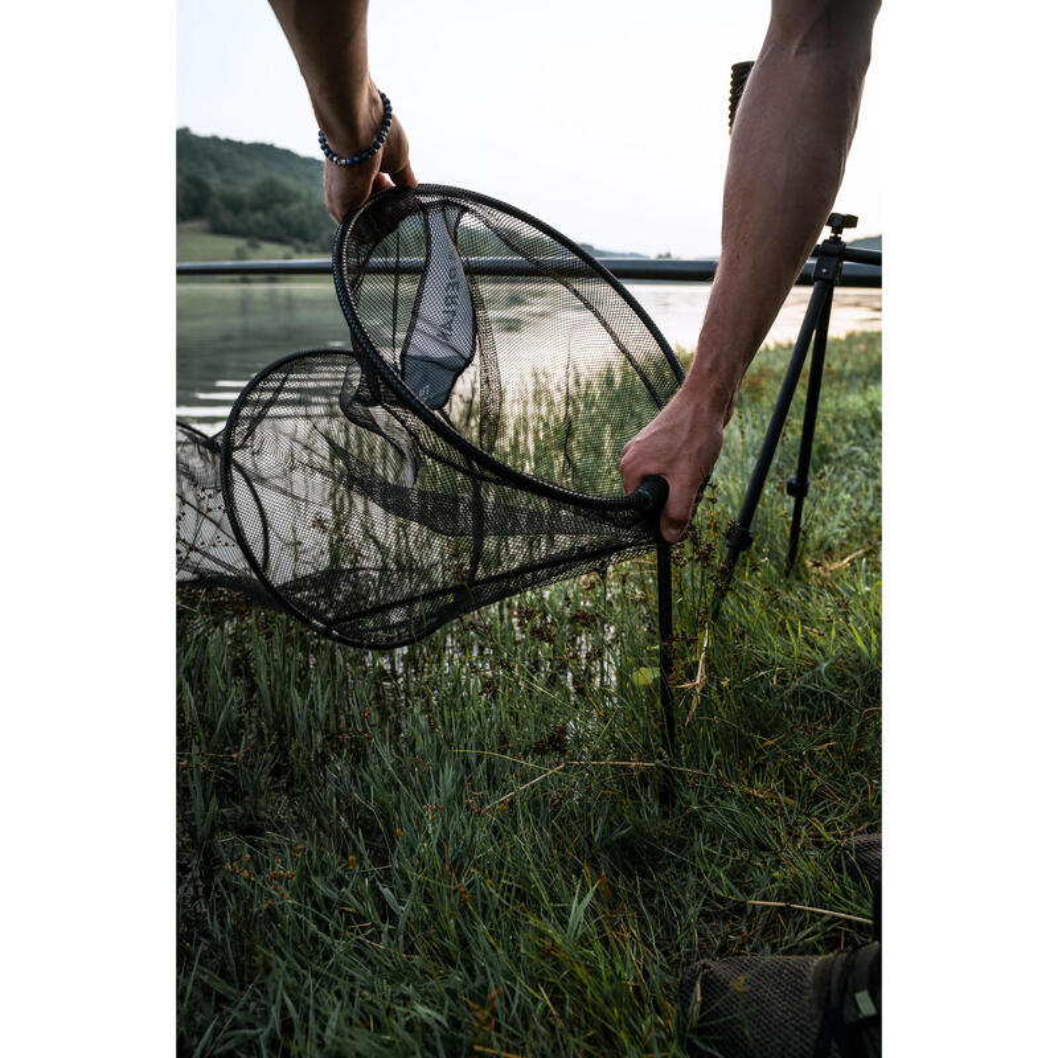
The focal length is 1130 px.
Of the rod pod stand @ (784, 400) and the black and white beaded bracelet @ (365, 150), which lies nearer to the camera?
black and white beaded bracelet

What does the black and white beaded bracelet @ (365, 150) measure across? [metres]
0.07

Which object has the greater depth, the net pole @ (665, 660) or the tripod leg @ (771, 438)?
tripod leg

